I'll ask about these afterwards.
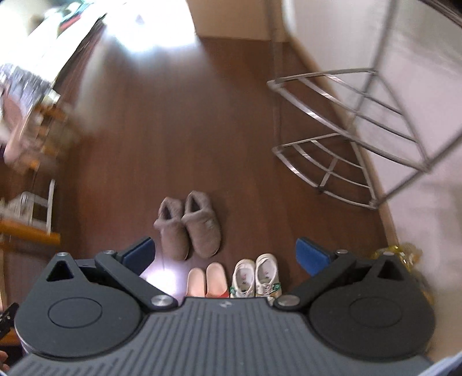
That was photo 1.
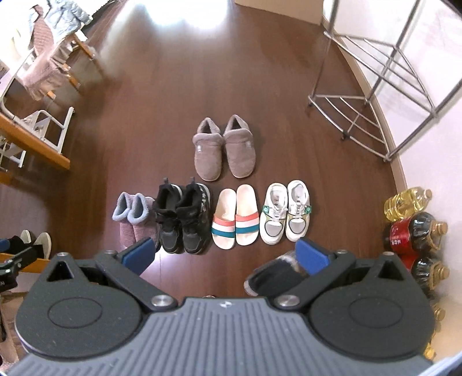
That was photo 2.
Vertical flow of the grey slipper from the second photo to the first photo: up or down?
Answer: Down
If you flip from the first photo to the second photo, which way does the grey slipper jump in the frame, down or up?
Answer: Up
